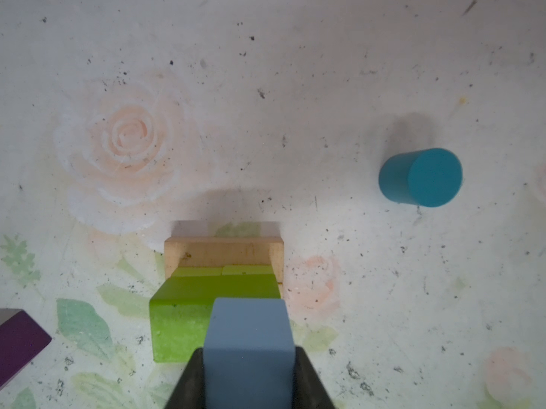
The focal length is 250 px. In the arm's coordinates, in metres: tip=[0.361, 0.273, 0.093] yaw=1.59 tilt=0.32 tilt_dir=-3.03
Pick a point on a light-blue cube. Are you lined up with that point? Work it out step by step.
Light-blue cube: at (249, 331)
Going straight down, the gripper lands at: (245, 363)
Gap right in the image ≈ 0.001 m
Gap up in the image ≈ 0.014 m
Image right, in the arm's axes = (cos(yaw), sin(yaw)) = (cos(1.59), sin(1.59)) = (-0.019, 1.000)
Image up, in the arm's axes = (-sin(yaw), cos(yaw)) = (-1.000, -0.019)
Move = gap right × image right + gap up × image up = 0.001 × (-0.019, 1.000) + 0.014 × (-1.000, -0.019) = (-0.014, 0.001) m
New position = tip + move = (0.361, 0.273) + (-0.014, 0.001) = (0.347, 0.274) m
Length of the move = √((-0.014)² + 0.001²) = 0.014 m
Lined up (within 0.02 m)? 0.014 < 0.02, so yes
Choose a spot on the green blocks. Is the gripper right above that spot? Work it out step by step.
Green blocks: at (180, 322)
Going straight down, the gripper lands at: (245, 363)
Gap right in the image ≈ -0.030 m
Gap up in the image ≈ 0.004 m
Image right, in the arm's axes = (cos(yaw), sin(yaw)) = (cos(1.59), sin(1.59)) = (-0.019, 1.000)
Image up, in the arm's axes = (-sin(yaw), cos(yaw)) = (-1.000, -0.019)
Move = gap right × image right + gap up × image up = -0.030 × (-0.019, 1.000) + 0.004 × (-1.000, -0.019) = (-0.003, -0.030) m
New position = tip + move = (0.361, 0.273) + (-0.003, -0.030) = (0.358, 0.243) m
Length of the move = √((-0.003)² + (-0.030)²) = 0.030 m
Lined up (within 0.02 m)? 0.030 ≥ 0.02, so no
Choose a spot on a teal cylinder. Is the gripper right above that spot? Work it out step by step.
Teal cylinder: at (421, 177)
Going straight down, the gripper lands at: (245, 363)
Gap right in the image ≈ 0.093 m
Gap up in the image ≈ 0.065 m
Image right, in the arm's axes = (cos(yaw), sin(yaw)) = (cos(1.59), sin(1.59)) = (-0.019, 1.000)
Image up, in the arm's axes = (-sin(yaw), cos(yaw)) = (-1.000, -0.019)
Move = gap right × image right + gap up × image up = 0.093 × (-0.019, 1.000) + 0.065 × (-1.000, -0.019) = (-0.067, 0.092) m
New position = tip + move = (0.361, 0.273) + (-0.067, 0.092) = (0.294, 0.365) m
Length of the move = √((-0.067)² + 0.092²) = 0.114 m
Lined up (within 0.02 m)? 0.114 ≥ 0.02, so no
